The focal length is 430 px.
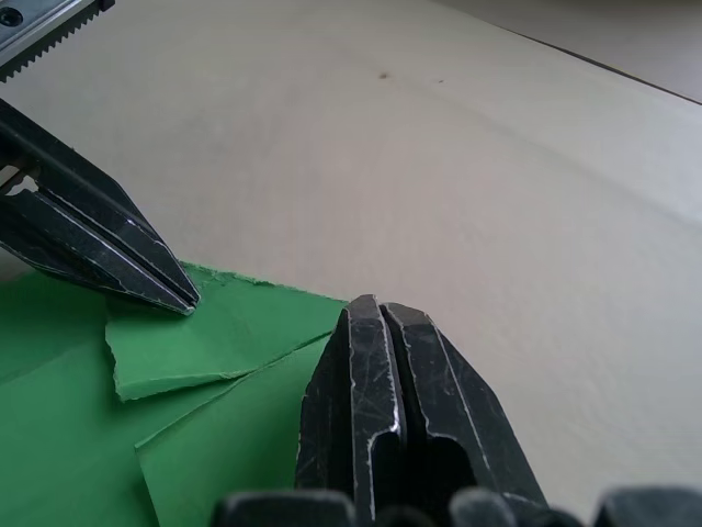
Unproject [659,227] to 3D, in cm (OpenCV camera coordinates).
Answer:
(9.2, -1.0, 12.7)

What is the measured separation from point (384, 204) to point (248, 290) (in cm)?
5.1

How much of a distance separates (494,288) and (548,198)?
0.039m

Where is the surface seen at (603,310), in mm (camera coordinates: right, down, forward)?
(68, 13, 115)

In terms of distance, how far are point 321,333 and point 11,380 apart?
0.284 feet

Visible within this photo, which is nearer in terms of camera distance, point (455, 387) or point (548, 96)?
point (455, 387)

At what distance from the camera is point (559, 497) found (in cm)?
9.2

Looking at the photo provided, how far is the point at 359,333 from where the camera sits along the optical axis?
0.074 m

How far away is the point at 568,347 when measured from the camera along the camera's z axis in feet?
0.360

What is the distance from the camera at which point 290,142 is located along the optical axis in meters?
0.159

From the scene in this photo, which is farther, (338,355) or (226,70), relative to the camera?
(226,70)

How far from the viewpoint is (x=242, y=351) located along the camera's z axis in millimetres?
116

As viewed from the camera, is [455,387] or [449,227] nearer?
[455,387]

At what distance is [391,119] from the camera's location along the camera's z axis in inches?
6.34

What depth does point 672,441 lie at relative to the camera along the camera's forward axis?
3.82 inches

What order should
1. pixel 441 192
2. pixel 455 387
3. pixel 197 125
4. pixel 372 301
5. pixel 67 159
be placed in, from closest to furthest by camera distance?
pixel 455 387
pixel 372 301
pixel 67 159
pixel 441 192
pixel 197 125

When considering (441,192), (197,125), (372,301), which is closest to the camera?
(372,301)

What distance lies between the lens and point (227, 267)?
0.427ft

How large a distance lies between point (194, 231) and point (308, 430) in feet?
0.311

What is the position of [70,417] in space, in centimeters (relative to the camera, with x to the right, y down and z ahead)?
(-7.3, 4.1, 11.0)

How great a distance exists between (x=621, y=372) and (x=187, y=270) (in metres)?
0.122

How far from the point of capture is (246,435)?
0.101m

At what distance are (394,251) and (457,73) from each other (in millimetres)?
89
